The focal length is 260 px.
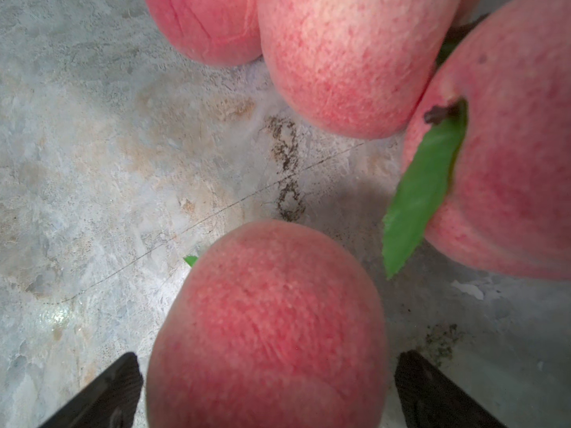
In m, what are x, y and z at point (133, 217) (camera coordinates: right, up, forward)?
(-0.095, -0.002, 0.158)

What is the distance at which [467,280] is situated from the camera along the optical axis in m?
0.111

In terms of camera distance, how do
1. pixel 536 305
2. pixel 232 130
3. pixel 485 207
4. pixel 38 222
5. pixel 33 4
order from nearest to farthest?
1. pixel 485 207
2. pixel 536 305
3. pixel 232 130
4. pixel 38 222
5. pixel 33 4

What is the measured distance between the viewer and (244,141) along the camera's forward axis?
145 millimetres

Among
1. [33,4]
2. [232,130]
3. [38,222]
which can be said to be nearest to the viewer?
[232,130]

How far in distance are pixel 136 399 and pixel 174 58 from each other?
7.03 inches

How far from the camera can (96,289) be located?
158 mm

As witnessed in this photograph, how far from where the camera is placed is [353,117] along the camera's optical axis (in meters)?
0.094

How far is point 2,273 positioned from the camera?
0.183m

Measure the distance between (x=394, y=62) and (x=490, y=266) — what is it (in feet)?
0.203

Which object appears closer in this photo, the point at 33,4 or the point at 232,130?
the point at 232,130

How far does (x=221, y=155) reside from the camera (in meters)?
0.148

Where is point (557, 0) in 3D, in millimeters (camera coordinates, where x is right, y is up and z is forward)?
(57, 42, 61)

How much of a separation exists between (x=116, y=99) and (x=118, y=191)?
64mm

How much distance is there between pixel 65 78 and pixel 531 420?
1.068 feet

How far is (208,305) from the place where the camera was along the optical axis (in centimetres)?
7.2

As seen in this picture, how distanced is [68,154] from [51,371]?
5.46 inches

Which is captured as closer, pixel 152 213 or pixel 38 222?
pixel 152 213

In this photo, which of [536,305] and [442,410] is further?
[536,305]

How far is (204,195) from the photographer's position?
0.147m

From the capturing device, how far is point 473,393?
0.106 m

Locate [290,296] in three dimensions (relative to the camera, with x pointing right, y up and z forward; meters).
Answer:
(0.001, -0.020, 0.071)

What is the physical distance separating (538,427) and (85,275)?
0.230 m
